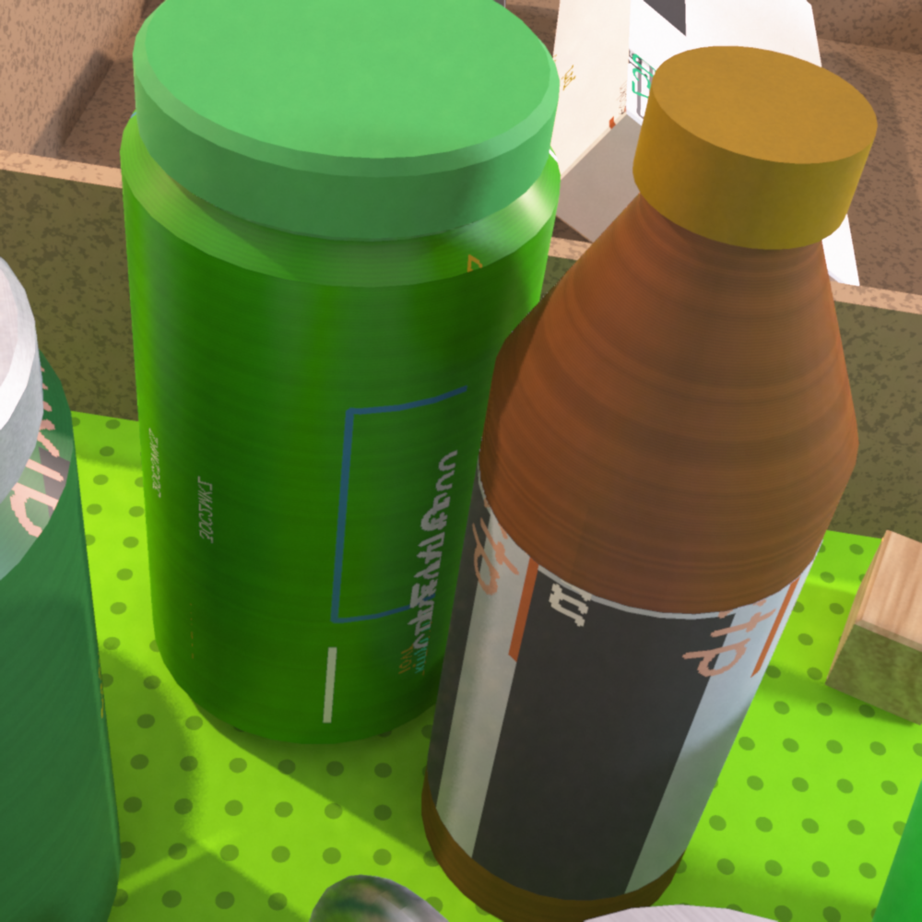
Input: Give the range difference of point (868, 478) relative to point (79, 586). Reply in plain English.
Output: I'd say 152 millimeters.
Input: point (653, 843) or the jar located at (324, 335) nearer to camera
Reply in plain English.
Output: The jar located at (324, 335).
Input: Compute the depth of the bottle located at (649, 497) in camera coordinates. Reply in plain English.
Output: That's 194 millimeters.
